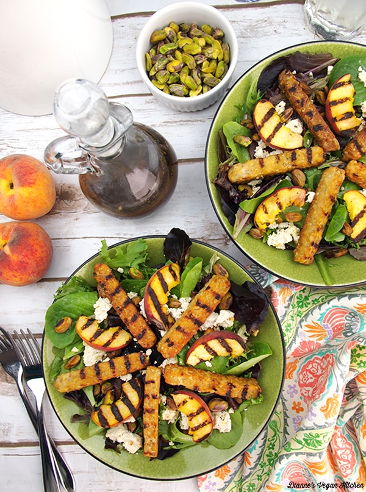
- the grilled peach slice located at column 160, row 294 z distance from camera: 26 inches.
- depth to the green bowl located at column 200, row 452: 26 inches.
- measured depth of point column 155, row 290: 25 inches.
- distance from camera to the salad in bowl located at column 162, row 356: 26 inches.
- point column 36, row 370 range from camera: 29 inches.
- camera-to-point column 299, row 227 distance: 27 inches.
